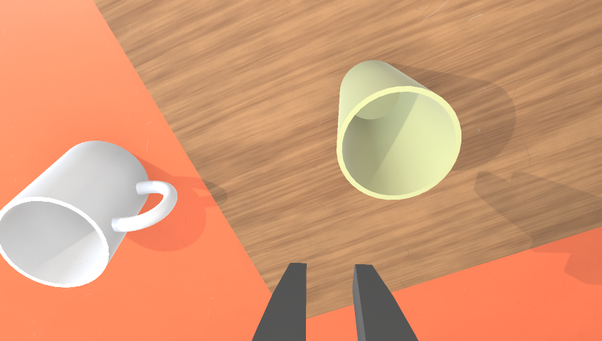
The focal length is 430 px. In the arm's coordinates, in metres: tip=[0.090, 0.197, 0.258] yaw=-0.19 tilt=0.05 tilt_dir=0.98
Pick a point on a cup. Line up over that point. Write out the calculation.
Cup: pixel (393, 133)
Where the gripper would land: (314, 105)
Error right in the picture ≈ 0.056 m
Error up in the picture ≈ -0.010 m
Picture right, in the arm's axes = (cos(yaw), sin(yaw)) = (cos(-0.19), sin(-0.19)) = (0.982, -0.189)
Picture up, in the arm's axes = (-sin(yaw), cos(yaw)) = (0.189, 0.982)
Move = error right * picture right + error up * picture up = 0.056 * (0.982, -0.189) + (-0.010) * (0.189, 0.982) = (0.053, -0.020) m
Target = tip + move = (0.090, 0.197) + (0.053, -0.020) = (0.143, 0.177) m
Length of the move = sqrt(0.053^2 + (-0.020)^2) = 0.057 m
Already lined up (within 0.02 m)? 0.057 >= 0.02, so no
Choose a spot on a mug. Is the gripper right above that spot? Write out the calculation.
Mug: pixel (63, 233)
Where the gripper would land: (314, 105)
Error right in the picture ≈ -0.198 m
Error up in the picture ≈ -0.095 m
Picture right, in the arm's axes = (cos(yaw), sin(yaw)) = (cos(-0.19), sin(-0.19)) = (0.982, -0.189)
Picture up, in the arm's axes = (-sin(yaw), cos(yaw)) = (0.189, 0.982)
Move = error right * picture right + error up * picture up = -0.198 * (0.982, -0.189) + (-0.095) * (0.189, 0.982) = (-0.212, -0.056) m
Target = tip + move = (0.090, 0.197) + (-0.212, -0.056) = (-0.122, 0.141) m
Length of the move = sqrt((-0.212)^2 + (-0.056)^2) = 0.219 m
Lined up (within 0.02 m)? 0.219 >= 0.02, so no
